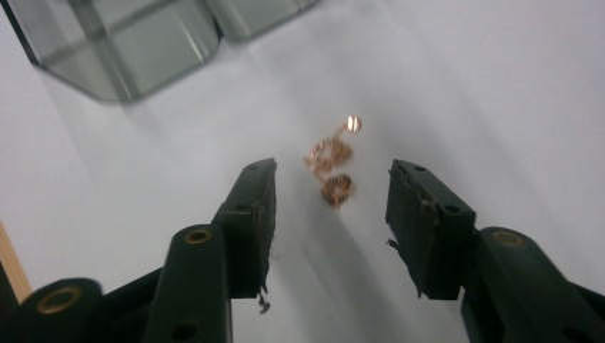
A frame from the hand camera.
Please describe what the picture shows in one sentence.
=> Two black gripper fingers are open around a small, shiny copper-coloured chain-like item on a white surface, with a clear container near the top left.
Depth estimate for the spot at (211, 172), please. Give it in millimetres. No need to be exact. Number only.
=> 141
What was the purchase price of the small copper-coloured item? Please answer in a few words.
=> The photo cannot show that.
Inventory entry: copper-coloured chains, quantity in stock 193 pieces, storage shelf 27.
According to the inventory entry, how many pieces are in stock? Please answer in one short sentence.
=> There are 193 pieces in stock.
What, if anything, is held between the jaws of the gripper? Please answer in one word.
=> Nothing
